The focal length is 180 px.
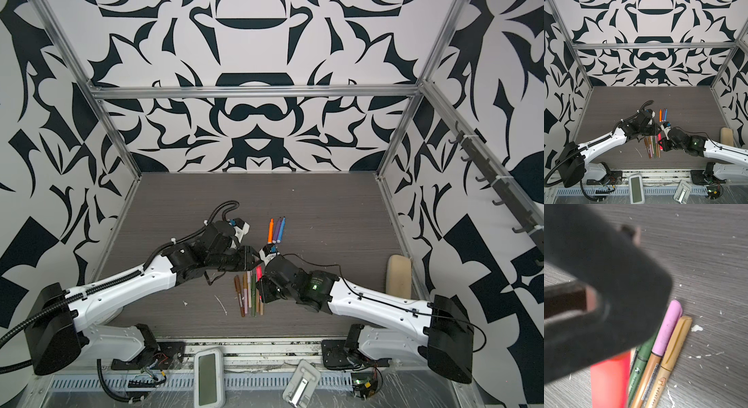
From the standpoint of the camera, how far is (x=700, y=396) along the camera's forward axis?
0.187 meters

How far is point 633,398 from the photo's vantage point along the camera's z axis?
7.78 inches

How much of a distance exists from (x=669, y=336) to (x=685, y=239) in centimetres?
11.0

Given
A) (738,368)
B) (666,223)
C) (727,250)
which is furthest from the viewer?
(666,223)

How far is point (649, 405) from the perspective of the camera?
0.186 meters

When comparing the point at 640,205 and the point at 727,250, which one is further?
the point at 640,205

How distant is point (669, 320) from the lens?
7.72 inches

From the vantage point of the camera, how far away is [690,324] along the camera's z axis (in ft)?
0.646

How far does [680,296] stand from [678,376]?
84mm

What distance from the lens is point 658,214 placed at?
9.58 inches

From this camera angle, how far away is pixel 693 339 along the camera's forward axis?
20.1cm

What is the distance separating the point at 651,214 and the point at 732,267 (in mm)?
117

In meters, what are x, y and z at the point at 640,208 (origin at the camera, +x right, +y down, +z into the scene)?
(-0.010, -0.123, 0.253)

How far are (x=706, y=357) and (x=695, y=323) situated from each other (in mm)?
35

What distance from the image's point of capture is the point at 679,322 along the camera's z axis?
0.193 m

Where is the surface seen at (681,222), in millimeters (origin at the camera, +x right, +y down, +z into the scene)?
(40, -92, 233)

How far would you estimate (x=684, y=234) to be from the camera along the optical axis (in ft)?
0.751

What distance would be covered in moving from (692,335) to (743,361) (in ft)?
0.162

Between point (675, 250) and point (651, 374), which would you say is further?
point (675, 250)

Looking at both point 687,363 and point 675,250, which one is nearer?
point 687,363

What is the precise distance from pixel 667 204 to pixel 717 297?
0.126m

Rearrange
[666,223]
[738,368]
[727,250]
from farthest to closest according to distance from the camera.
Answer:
[666,223], [727,250], [738,368]

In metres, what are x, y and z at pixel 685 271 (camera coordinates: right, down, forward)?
(0.042, -0.036, 0.219)
